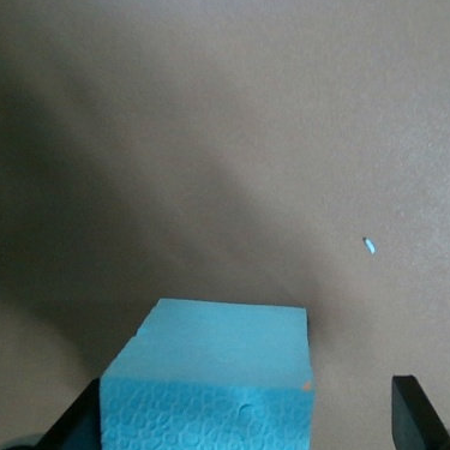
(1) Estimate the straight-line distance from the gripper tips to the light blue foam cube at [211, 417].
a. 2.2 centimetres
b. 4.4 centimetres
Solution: b
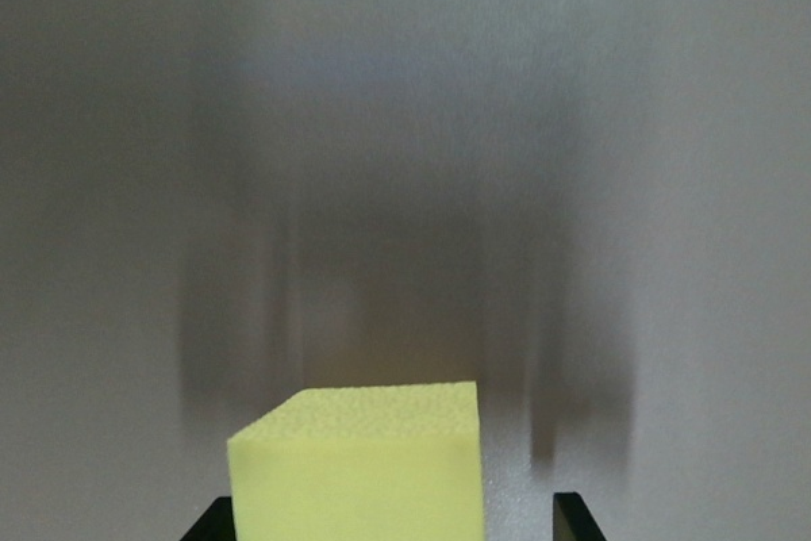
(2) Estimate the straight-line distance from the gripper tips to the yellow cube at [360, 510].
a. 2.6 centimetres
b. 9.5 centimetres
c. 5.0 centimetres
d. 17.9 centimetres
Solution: c
